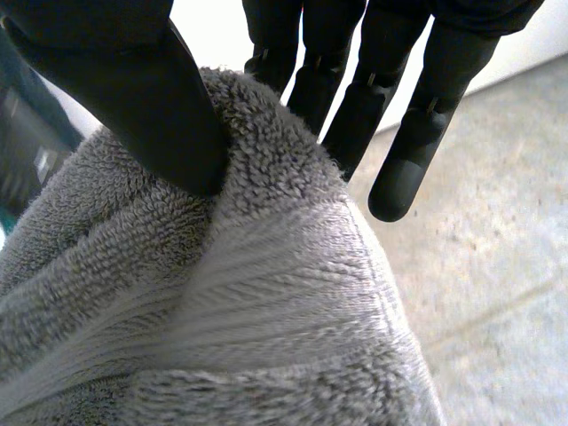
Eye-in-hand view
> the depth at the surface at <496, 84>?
Estimated at 98.5 cm.
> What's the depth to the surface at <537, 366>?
Its depth is about 57.2 cm.
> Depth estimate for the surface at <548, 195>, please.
75.3 cm.
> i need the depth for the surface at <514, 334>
About 61.1 cm from the camera.
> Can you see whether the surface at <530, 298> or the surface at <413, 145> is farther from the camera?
The surface at <530, 298>, it's more distant.
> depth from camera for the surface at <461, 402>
Close to 56.4 cm.
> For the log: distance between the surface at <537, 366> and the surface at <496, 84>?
Estimated: 76.4 cm.
